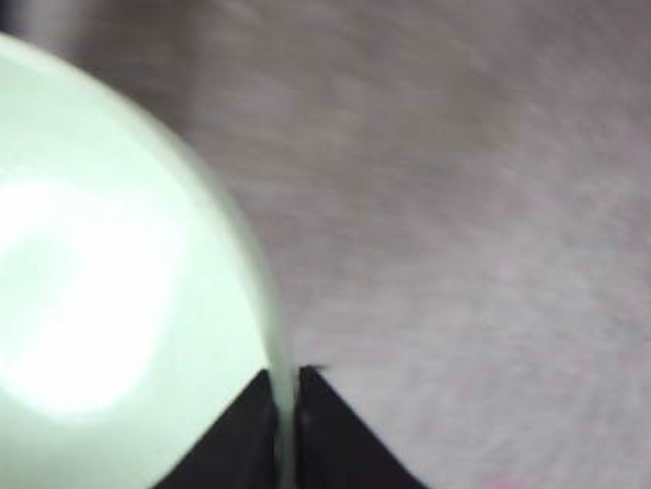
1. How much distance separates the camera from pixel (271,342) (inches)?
About 4.3 inches from the camera.
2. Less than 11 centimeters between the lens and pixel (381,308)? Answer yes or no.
no
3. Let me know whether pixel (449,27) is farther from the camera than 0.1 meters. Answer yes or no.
yes
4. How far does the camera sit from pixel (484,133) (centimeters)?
Around 20.6 centimeters.
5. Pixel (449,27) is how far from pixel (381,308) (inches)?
About 3.4 inches apart.
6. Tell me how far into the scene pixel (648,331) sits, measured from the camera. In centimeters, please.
20.9 centimeters from the camera.
